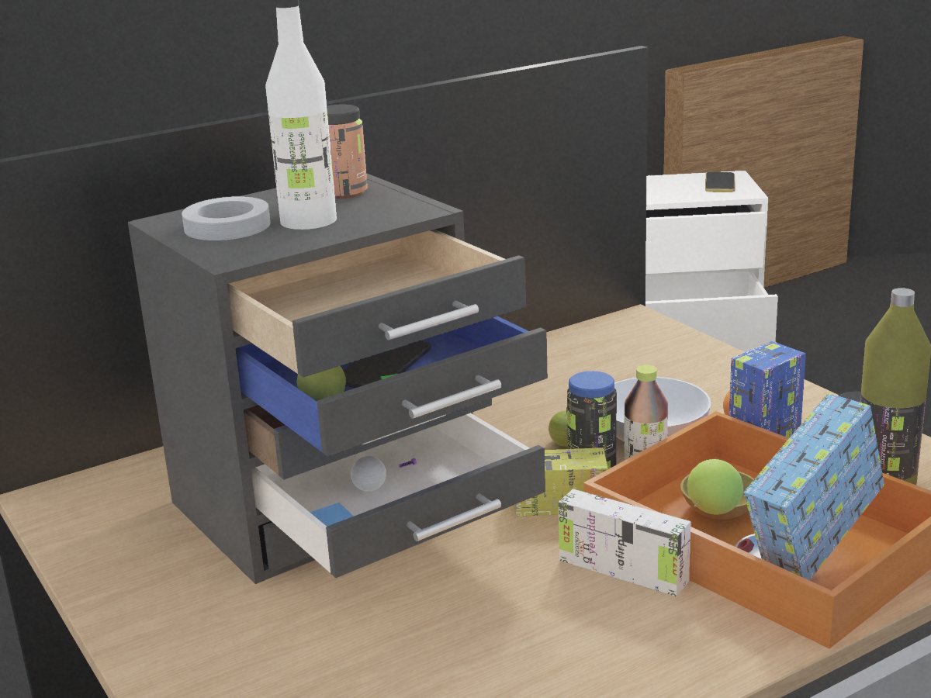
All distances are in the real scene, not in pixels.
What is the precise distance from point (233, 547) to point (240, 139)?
2.137ft

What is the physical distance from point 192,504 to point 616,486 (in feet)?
2.017

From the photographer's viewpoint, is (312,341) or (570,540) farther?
(570,540)

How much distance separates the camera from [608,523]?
1.687m

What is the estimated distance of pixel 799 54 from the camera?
439.5 centimetres

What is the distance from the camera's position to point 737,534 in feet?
5.883

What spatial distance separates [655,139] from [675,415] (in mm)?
2788

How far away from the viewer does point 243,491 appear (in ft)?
5.524

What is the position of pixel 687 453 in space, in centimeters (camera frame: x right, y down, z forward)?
(33.4, 15.7, 194.3)

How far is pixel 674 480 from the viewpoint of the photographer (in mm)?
1938

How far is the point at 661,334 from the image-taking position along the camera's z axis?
2.451 m

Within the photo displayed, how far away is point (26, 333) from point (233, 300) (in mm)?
506

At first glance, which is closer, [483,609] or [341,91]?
[483,609]

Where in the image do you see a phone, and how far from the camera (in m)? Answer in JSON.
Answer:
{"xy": [385, 364], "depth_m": 1.692}

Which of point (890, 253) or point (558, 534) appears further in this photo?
point (890, 253)

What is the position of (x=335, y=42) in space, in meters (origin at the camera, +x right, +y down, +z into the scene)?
(-0.459, -1.084, 4.553)

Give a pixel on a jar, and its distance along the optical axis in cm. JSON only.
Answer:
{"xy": [593, 413], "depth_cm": 191.0}

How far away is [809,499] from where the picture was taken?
1592 millimetres

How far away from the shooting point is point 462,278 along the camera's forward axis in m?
1.573
